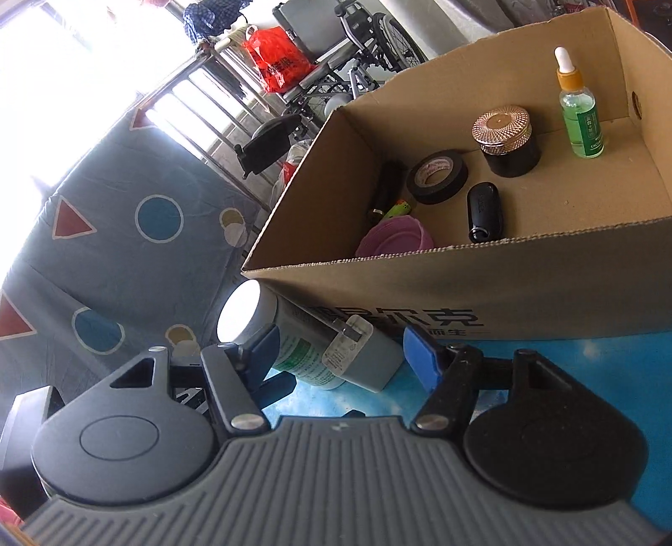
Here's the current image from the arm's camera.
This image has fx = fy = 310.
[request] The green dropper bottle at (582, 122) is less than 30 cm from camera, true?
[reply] yes
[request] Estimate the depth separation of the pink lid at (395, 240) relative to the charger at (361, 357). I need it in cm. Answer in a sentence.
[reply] Measured from the camera, the pink lid at (395, 240) sits behind the charger at (361, 357) by 9.0 cm.
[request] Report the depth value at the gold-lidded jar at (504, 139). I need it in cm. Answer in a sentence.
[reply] From where the picture was taken, the gold-lidded jar at (504, 139) is about 22.7 cm away.
